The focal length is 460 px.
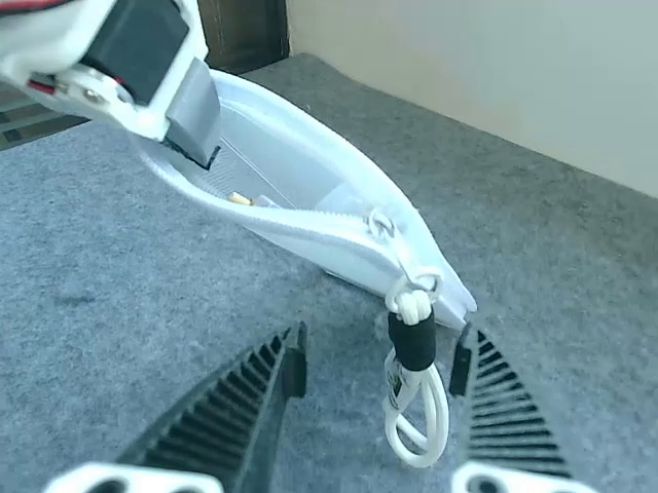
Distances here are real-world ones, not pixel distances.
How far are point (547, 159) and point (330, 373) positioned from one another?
342mm

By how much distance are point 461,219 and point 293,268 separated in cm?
15.7

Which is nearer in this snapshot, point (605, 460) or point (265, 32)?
point (605, 460)

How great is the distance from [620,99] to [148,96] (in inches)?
16.47

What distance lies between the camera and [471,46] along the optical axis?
50.8 centimetres

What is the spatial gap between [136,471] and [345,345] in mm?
243

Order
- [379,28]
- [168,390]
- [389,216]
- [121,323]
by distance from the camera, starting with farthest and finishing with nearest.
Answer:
[379,28]
[121,323]
[168,390]
[389,216]

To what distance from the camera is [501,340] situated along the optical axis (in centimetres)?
31.0

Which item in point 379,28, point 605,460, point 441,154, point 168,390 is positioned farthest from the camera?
point 379,28

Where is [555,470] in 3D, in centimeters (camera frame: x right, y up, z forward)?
(3.6, -3.7, 7.8)

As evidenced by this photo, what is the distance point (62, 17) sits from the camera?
124 millimetres

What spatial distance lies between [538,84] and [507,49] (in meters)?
0.049

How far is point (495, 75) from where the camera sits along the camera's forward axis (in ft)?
1.650

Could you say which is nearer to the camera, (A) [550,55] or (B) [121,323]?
(B) [121,323]

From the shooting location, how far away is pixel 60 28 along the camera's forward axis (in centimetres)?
12.5

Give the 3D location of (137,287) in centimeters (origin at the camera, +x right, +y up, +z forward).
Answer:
(-15.5, -3.1, 35.5)

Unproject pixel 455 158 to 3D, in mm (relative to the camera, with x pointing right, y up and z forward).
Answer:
(123, 94, 493)

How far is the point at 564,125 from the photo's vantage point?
1.534 ft

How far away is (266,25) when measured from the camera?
0.707m

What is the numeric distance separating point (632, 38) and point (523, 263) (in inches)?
8.31

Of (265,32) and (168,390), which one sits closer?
(168,390)

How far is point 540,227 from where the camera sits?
0.401 meters

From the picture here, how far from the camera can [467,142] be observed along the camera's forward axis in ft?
1.710
